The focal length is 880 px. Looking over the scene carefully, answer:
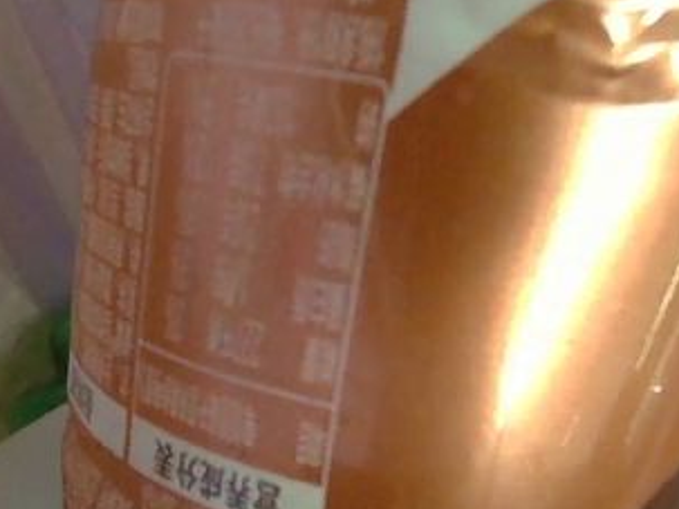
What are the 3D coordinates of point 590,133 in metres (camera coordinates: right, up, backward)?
(0.013, 0.006, -0.048)

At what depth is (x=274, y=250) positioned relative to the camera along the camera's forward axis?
50mm

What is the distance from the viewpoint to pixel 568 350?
50mm

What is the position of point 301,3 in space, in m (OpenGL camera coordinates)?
(-0.002, 0.013, -0.049)

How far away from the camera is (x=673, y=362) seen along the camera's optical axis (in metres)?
0.052

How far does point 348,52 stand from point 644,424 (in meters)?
0.028

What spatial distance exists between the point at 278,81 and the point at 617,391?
0.086 feet

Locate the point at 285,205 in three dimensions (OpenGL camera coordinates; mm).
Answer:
(-3, 3, -50)

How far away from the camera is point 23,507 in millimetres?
174

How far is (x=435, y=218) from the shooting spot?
0.048m

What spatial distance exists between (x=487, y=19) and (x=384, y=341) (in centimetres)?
1.8

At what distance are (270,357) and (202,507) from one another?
0.011 metres

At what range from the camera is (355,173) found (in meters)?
0.049

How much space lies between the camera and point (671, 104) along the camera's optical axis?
49 millimetres

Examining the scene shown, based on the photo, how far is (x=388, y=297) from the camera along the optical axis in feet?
0.161

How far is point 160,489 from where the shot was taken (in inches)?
2.15
